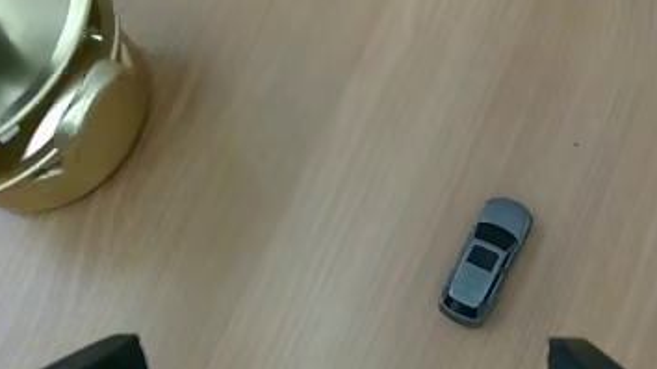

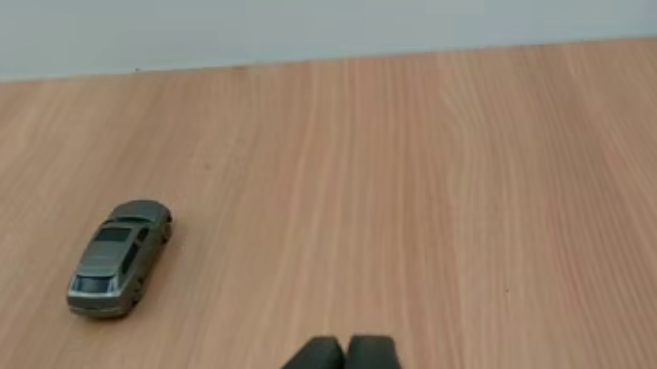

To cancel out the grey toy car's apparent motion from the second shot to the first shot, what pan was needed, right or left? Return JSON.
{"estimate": "right"}
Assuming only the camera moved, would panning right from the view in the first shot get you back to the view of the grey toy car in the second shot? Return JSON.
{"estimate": "yes"}
